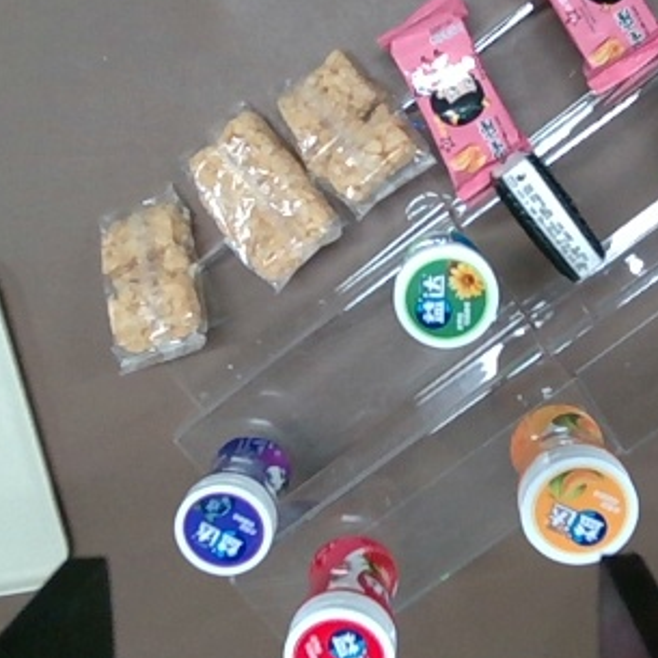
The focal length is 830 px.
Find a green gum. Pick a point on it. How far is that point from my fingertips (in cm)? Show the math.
Where the fingertips would meet: pixel (363, 563), depth ≈ 15.5 cm
Green gum: pixel (447, 296), depth ≈ 43.4 cm
Ahead = object depth - fingertip depth = 43.4 - 15.5 = 27.9 cm
Right of the fingertips ≈ 2.7 cm
Down from the fingertips ≈ -4.3 cm
Distance = sqrt(ahead^2 + right^2 + down^2) = sqrt(27.9^2 + 2.7^2 + (-4.3)^2) = 28.4 cm
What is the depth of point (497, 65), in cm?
57.8
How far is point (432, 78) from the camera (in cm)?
51.9
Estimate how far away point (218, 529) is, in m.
0.460
